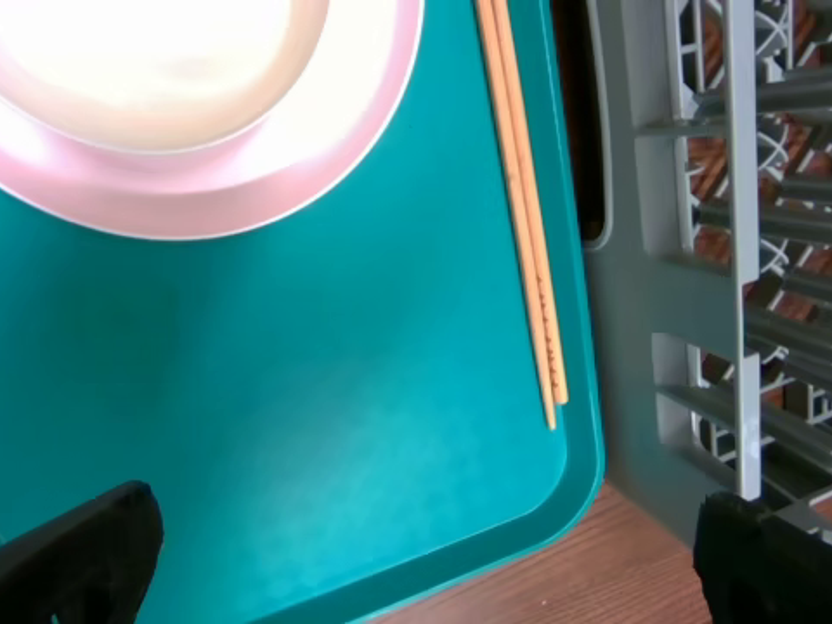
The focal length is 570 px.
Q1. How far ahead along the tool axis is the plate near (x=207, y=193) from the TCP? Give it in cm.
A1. 15.1 cm.

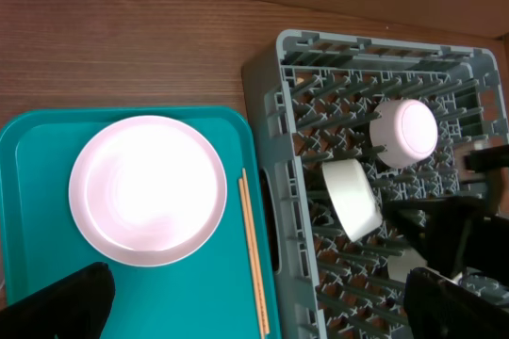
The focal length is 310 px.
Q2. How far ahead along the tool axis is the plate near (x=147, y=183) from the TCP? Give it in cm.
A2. 27.3 cm.

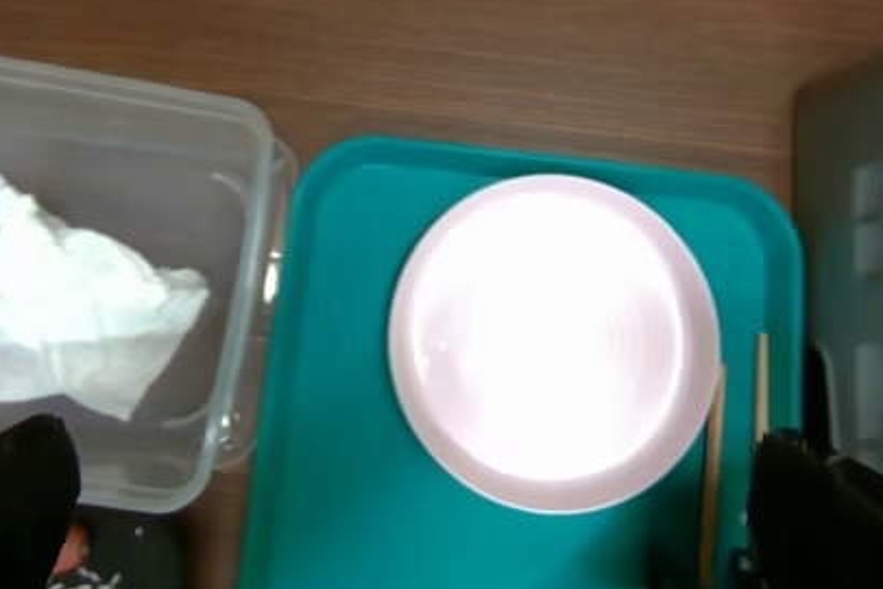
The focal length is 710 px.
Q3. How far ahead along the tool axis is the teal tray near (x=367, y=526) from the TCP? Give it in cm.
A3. 20.4 cm.

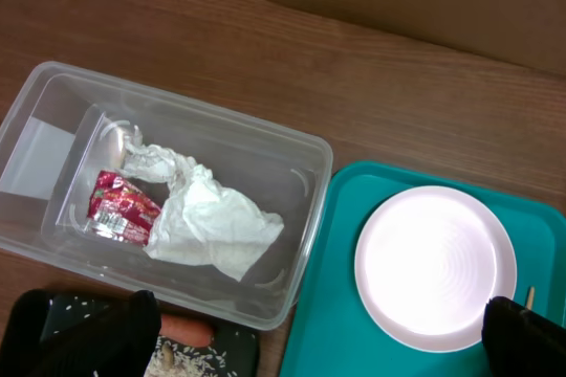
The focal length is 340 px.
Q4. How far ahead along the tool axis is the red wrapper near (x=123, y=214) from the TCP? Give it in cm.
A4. 25.8 cm.

